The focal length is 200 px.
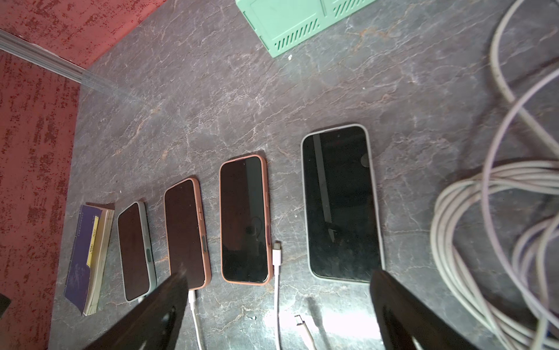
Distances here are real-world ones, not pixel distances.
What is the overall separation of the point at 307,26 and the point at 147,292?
0.438 meters

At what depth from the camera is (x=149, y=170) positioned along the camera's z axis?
0.383 meters

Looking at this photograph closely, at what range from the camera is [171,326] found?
83 mm

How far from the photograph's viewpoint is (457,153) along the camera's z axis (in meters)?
0.178

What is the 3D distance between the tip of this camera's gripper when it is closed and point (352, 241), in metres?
0.130

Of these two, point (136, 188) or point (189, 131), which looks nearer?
point (189, 131)

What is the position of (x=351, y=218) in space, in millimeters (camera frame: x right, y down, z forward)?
(78, 45, 203)

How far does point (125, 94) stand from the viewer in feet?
1.547

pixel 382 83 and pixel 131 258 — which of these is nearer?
pixel 382 83

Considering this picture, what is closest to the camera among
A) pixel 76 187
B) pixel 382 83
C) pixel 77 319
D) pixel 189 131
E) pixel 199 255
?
pixel 382 83

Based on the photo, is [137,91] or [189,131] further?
[137,91]

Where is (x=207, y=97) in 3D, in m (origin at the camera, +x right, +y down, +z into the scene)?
(-0.118, -0.121, 0.340)

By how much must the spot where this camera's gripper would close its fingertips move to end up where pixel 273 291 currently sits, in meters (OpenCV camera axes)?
(-0.003, 0.082, 0.139)

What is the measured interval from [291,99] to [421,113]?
0.481ft

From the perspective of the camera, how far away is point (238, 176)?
10.72 inches

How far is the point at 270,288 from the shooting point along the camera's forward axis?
23.7cm

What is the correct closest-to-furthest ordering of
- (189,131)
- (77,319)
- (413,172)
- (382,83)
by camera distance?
1. (413,172)
2. (382,83)
3. (189,131)
4. (77,319)

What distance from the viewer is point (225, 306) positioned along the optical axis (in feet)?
0.852

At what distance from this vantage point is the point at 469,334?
156mm

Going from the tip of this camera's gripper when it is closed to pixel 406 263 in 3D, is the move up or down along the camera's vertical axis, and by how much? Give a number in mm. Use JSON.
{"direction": "down", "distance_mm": 29}

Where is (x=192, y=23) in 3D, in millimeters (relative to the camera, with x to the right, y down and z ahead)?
(-166, -278, 393)

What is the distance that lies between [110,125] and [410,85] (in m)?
0.613

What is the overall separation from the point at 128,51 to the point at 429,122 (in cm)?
65.3

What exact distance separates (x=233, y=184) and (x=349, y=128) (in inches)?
6.42

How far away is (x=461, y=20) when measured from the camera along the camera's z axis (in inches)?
7.57

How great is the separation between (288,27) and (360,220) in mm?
232

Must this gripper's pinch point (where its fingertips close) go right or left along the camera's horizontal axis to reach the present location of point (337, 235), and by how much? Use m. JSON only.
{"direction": "right", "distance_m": 0.063}
